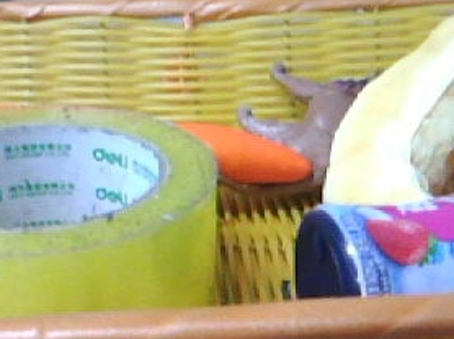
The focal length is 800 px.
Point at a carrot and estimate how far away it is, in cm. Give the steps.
Location: (252, 158)
Edges: (234, 179), (250, 133)
Span in the image = √((250 - 234)² + (179 - 133)²) = 49 px
Real span ≈ 2.0 cm
Distance = focal length × real span / span in the image = 800 × 2.0 / 49 = 32.7 cm
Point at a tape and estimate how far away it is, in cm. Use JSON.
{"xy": [67, 207], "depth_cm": 29.1}
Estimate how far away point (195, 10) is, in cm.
39.6
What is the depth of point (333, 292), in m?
0.217
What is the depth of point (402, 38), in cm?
40.4
